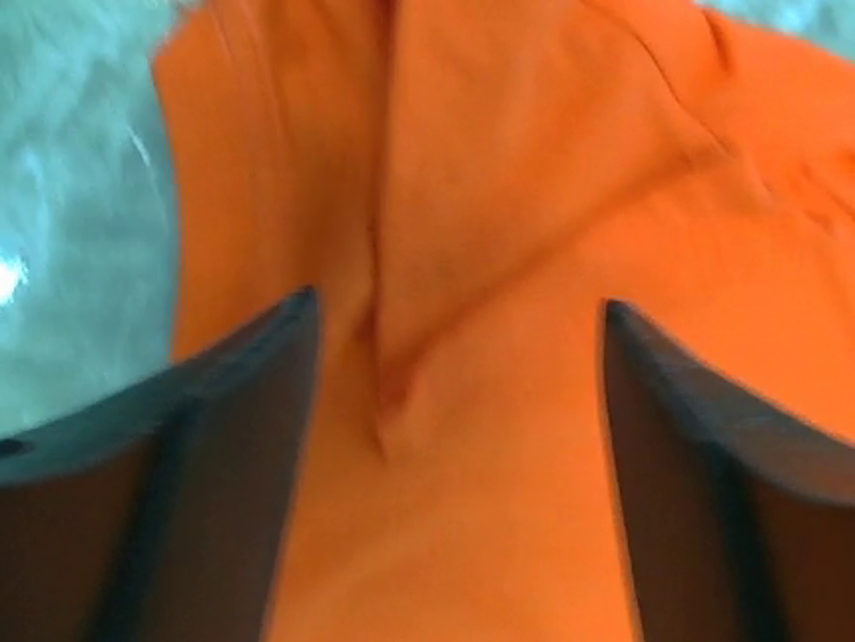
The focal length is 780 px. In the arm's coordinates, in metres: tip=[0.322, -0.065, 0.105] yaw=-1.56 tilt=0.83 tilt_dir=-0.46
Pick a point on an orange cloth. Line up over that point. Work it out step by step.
Orange cloth: pixel (449, 110)
Spot straight below the gripper: (342, 238)
Offset right in the image: about 0.031 m
Offset up in the image: about 0.036 m
Image right, in the arm's axes = (cos(yaw), sin(yaw)) = (cos(-1.56), sin(-1.56)) = (0.011, -1.000)
Image up, in the arm's axes = (-sin(yaw), cos(yaw)) = (1.000, 0.011)
Move = offset right * image right + offset up * image up = 0.031 * (0.011, -1.000) + 0.036 * (1.000, 0.011) = (0.036, -0.031) m
New position = tip + move = (0.322, -0.065) + (0.036, -0.031) = (0.358, -0.096) m
Distance to move = sqrt(0.036^2 + (-0.031)^2) = 0.048 m
Lined up already (within 0.02 m)? 0.048 >= 0.02, so no
